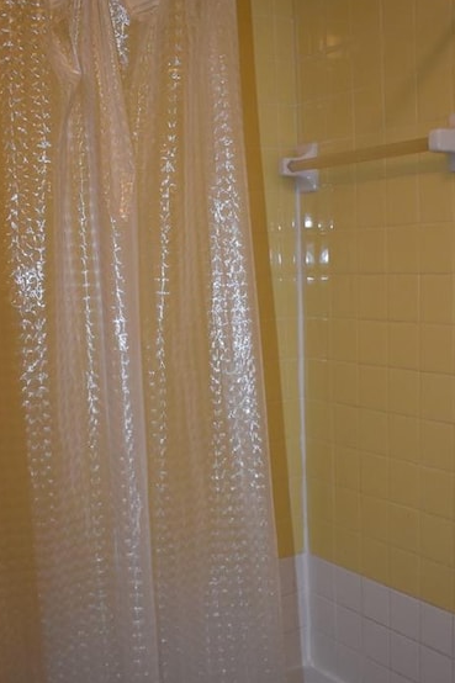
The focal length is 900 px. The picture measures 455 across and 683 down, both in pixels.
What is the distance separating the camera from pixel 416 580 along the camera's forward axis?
218cm

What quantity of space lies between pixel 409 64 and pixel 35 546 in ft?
4.61

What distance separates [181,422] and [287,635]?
1.22m

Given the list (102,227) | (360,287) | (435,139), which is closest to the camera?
(102,227)

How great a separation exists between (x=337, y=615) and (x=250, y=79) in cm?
149

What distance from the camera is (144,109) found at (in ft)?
5.10

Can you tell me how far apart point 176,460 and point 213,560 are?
8.0 inches

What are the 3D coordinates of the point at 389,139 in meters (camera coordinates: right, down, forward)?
(0.40, -0.49, 2.25)

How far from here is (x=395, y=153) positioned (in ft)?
6.77

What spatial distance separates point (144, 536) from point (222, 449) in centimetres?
22

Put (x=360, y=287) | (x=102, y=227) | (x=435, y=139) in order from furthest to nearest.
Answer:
(x=360, y=287) > (x=435, y=139) > (x=102, y=227)

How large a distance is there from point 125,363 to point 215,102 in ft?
1.59

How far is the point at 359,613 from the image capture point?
2380 mm

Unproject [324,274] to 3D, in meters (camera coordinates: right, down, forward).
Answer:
(0.27, -0.18, 2.47)

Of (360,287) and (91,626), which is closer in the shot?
(91,626)

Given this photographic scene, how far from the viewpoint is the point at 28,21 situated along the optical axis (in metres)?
1.47

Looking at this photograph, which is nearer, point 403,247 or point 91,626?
point 91,626

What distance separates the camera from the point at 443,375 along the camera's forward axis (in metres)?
2.09

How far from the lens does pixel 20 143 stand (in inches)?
58.2

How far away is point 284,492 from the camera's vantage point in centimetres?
254

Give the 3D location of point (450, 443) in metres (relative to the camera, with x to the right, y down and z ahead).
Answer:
(0.52, 0.24, 2.08)

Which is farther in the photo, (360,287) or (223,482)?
(360,287)

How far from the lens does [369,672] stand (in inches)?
92.3
